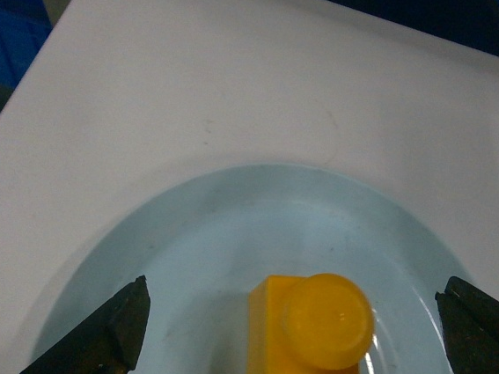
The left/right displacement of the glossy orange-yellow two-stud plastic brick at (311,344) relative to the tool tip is 0.4 cm to the right.
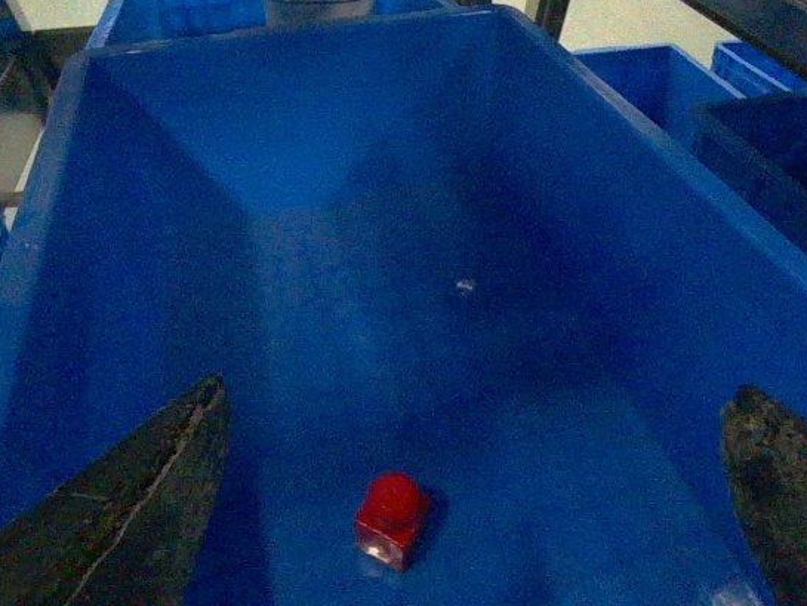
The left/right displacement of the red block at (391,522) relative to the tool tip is 2.7 cm to the left.
